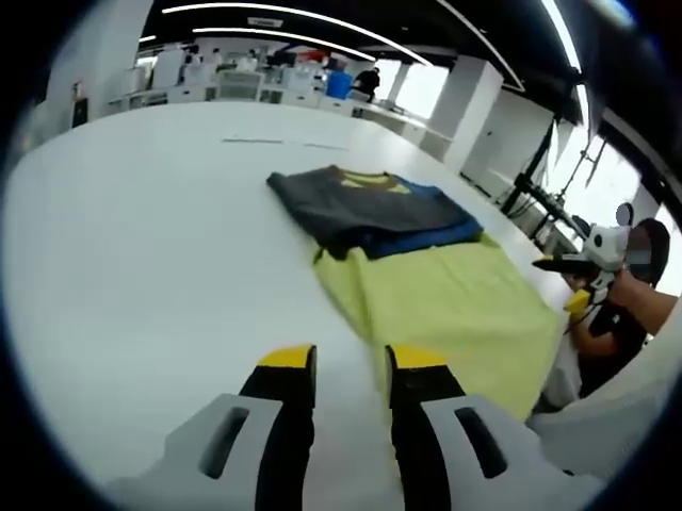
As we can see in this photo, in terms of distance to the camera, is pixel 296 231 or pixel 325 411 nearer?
pixel 325 411

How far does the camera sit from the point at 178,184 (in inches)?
8.60

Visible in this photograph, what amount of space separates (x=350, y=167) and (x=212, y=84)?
2.120m

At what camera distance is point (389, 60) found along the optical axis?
4590 mm

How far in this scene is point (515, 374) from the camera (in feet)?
0.506

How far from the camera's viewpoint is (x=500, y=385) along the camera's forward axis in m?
0.142

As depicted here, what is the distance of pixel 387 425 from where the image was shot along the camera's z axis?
107mm

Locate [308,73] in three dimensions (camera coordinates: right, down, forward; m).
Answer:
(-0.413, -1.758, 1.696)

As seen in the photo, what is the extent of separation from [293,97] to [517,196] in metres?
2.113

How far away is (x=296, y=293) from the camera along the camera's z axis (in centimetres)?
16.9

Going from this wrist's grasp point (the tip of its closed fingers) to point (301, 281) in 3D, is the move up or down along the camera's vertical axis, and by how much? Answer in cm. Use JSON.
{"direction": "up", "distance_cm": 2.6}

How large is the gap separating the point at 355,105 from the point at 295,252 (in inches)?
98.97

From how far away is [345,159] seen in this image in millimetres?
432

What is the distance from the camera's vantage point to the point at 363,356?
14.3 centimetres

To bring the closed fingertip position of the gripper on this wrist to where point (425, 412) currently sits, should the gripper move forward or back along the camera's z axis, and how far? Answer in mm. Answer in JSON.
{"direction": "back", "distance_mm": 68}

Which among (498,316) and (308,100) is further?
(308,100)

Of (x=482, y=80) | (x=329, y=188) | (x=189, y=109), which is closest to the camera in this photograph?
(x=329, y=188)

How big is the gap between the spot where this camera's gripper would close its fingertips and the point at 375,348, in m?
0.037

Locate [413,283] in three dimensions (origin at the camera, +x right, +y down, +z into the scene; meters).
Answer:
(0.062, 0.031, 0.213)

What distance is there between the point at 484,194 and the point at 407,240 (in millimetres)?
4802

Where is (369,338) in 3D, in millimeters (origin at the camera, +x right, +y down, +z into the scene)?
(14, 62, 155)

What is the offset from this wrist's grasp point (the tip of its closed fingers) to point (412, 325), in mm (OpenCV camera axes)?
(53, 9, 48)

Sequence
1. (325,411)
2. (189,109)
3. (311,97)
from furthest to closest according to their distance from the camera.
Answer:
(311,97)
(189,109)
(325,411)

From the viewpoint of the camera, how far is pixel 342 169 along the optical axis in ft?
1.215

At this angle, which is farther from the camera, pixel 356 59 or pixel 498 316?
pixel 356 59

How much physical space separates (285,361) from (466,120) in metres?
4.419

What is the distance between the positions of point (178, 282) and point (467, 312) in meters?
0.264
